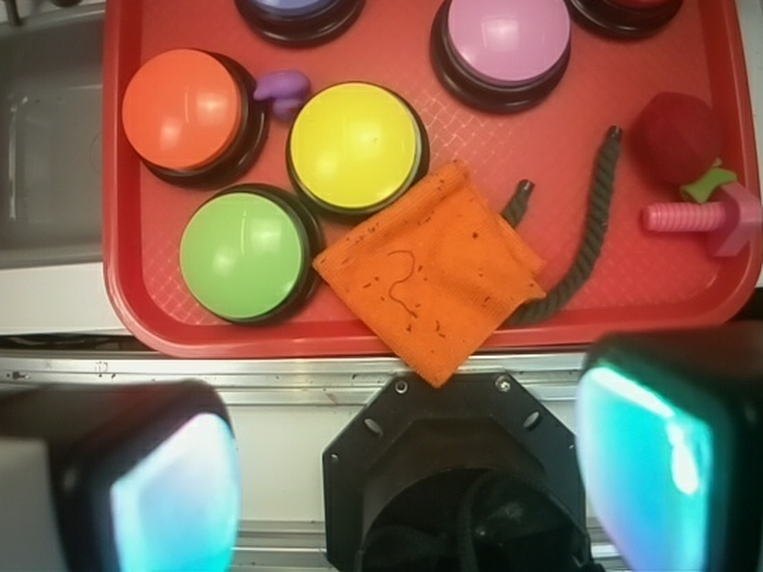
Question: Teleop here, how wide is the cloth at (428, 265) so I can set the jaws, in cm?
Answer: About 10 centimeters.

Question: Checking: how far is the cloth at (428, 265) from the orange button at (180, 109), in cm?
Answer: The distance is about 17 centimeters.

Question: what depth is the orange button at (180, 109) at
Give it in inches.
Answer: 10 inches.

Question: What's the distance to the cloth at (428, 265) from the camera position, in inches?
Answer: The camera is 11 inches from the cloth at (428, 265).

